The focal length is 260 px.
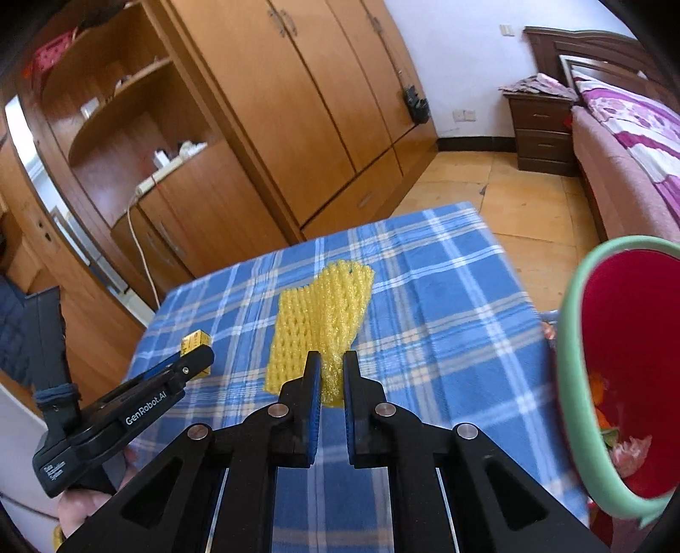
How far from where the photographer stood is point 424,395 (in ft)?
0.547

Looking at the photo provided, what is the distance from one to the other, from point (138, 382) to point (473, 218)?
387 mm

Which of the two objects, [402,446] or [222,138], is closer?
[402,446]

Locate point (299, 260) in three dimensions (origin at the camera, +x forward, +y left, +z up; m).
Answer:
(0.351, 0.047, 0.042)

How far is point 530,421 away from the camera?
0.118 metres

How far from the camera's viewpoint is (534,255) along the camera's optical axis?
2.722 feet

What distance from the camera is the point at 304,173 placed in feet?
2.813

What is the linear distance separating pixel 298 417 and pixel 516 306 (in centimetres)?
19.3

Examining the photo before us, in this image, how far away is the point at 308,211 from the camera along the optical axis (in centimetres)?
91.1

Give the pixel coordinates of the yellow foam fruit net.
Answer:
(318,310)

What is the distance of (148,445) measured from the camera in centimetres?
21.6

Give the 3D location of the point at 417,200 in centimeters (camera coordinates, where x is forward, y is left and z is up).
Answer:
(140.3, -47.9, 52.2)

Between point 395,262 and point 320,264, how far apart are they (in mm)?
96

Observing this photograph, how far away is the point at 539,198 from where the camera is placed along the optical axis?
39.97 inches

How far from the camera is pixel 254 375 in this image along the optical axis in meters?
0.240

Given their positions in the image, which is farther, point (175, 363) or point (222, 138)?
point (222, 138)

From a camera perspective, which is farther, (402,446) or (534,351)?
(534,351)

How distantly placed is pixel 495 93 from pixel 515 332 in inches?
77.61
